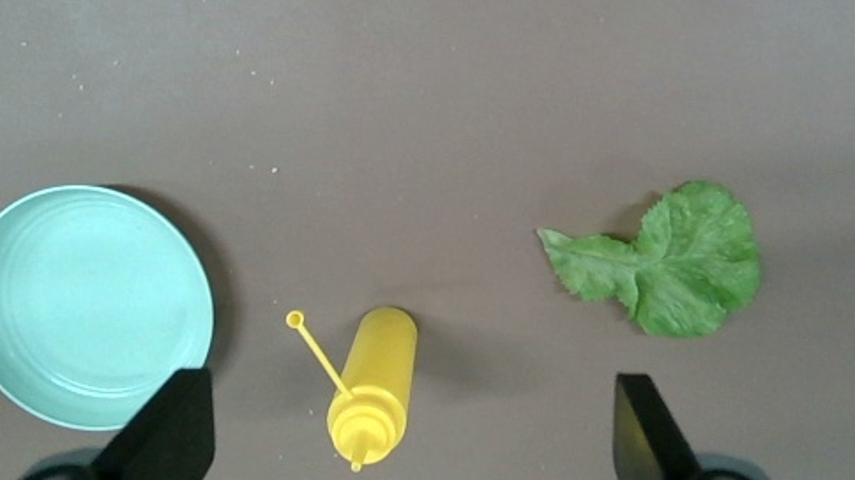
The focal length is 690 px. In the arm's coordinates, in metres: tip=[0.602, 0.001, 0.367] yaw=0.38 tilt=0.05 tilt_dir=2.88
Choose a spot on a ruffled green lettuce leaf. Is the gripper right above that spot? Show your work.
Ruffled green lettuce leaf: pixel (665, 263)
Where the gripper would land: (467, 177)
Offset right in the picture ≈ 0.151 m
Offset up in the picture ≈ -0.067 m
Picture right, in the arm's axes = (cos(yaw), sin(yaw)) = (cos(0.38), sin(0.38)) = (0.929, 0.371)
Picture up, in the arm's axes = (-sin(yaw), cos(yaw)) = (-0.371, 0.929)
Move = offset right · picture right + offset up · picture up = 0.151 · (0.929, 0.371) + (-0.067) · (-0.371, 0.929) = (0.165, -0.006) m
New position = tip + move = (0.602, 0.001) + (0.165, -0.006) = (0.767, -0.005) m
Length of the move = √(0.165² + (-0.006)²) = 0.165 m
Lined up (within 0.02 m)? 0.165 ≥ 0.02, so no
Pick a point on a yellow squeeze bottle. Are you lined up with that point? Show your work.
Yellow squeeze bottle: pixel (375, 382)
Where the gripper would land: (467, 177)
Offset right in the picture ≈ -0.054 m
Offset up in the picture ≈ -0.109 m
Picture right, in the arm's axes = (cos(yaw), sin(yaw)) = (cos(0.38), sin(0.38)) = (0.929, 0.371)
Picture up, in the arm's axes = (-sin(yaw), cos(yaw)) = (-0.371, 0.929)
Move = offset right · picture right + offset up · picture up = -0.054 · (0.929, 0.371) + (-0.109) · (-0.371, 0.929) = (-0.010, -0.121) m
New position = tip + move = (0.602, 0.001) + (-0.010, -0.121) = (0.592, -0.120) m
Length of the move = √((-0.010)² + (-0.121)²) = 0.121 m
Lined up (within 0.02 m)? 0.121 ≥ 0.02, so no
